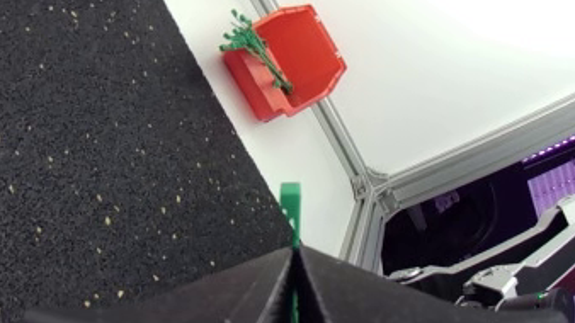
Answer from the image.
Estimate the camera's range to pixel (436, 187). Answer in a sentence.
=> In this image, the depth of pixel (436, 187) is roughly 82.3cm.
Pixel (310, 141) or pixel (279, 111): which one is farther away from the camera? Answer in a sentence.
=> Of the pair pixel (310, 141) and pixel (279, 111), the one farther out is pixel (310, 141).
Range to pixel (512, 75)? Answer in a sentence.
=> Relative to the camera, pixel (512, 75) sits at a depth of 71.4cm.
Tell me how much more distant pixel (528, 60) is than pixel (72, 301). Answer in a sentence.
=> Along the optical axis, pixel (528, 60) is offset behind pixel (72, 301) by 46.3cm.
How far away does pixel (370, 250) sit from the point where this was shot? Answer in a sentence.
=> The range from the camera to pixel (370, 250) is 70.6cm.
